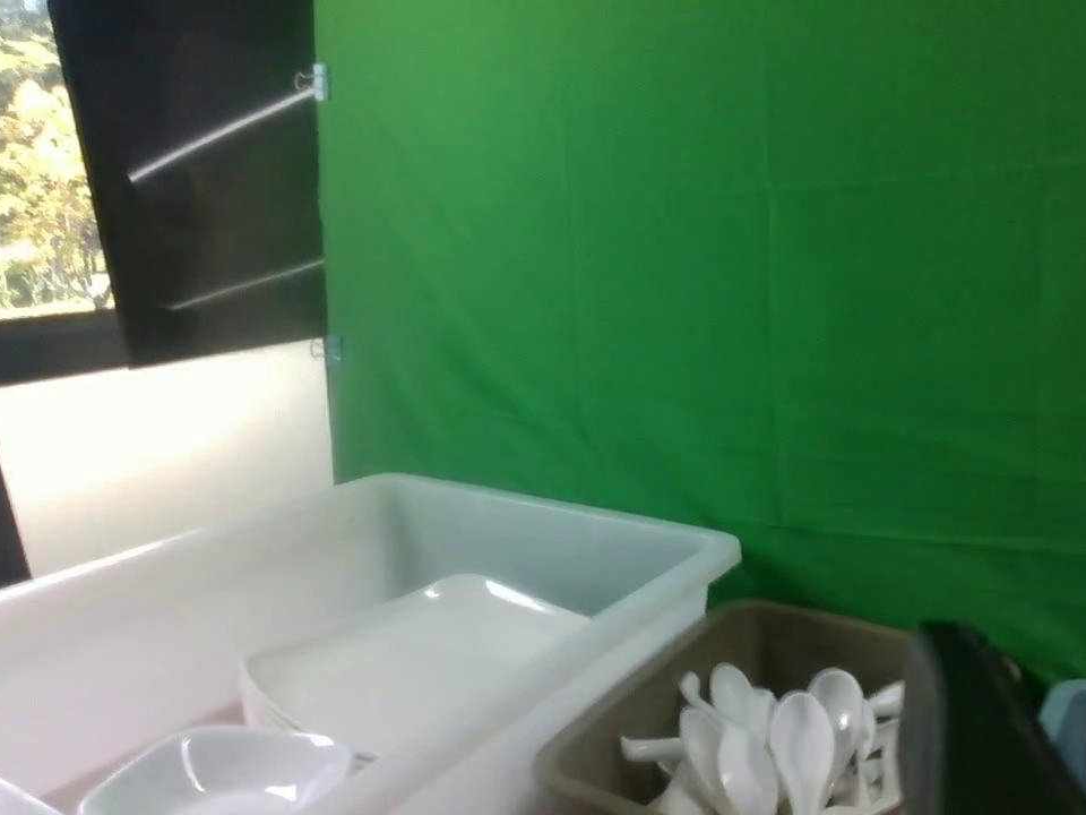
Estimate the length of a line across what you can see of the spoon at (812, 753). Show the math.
True size ~ 3.9 cm
Edge pixels: (772, 753), (834, 753)
Apparent size = 834 - 772 = 62 px
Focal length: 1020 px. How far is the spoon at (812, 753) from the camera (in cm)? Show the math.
Depth = focal length * true size / apparent size = 1020 * 3.9 / 62 = 64.2 cm
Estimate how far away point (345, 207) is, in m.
1.000
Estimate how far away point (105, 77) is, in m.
1.166
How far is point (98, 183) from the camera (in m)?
1.155
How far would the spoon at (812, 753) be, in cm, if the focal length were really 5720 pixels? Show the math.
Depth = focal length * true size / apparent size = 5720 * 3.9 / 62 = 359.8 cm
